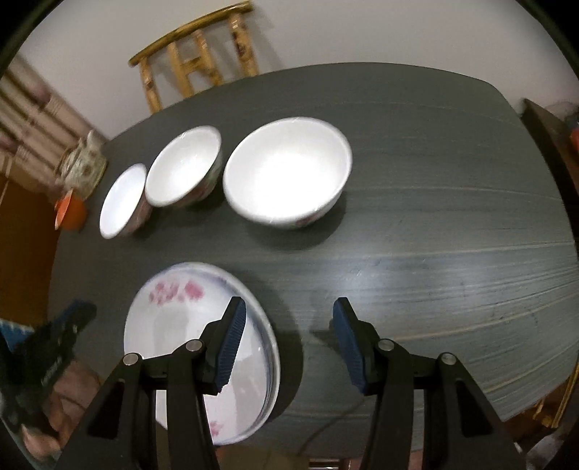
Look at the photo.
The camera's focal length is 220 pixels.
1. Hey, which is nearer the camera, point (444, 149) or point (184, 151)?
point (444, 149)
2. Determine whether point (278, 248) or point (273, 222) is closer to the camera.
point (273, 222)
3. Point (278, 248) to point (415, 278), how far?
about 5.4 in
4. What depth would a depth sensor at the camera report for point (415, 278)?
about 7.2 in
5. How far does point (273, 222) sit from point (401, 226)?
about 5.0 in
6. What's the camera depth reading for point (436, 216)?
about 7.6 in
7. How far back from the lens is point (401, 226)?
about 7.9 in
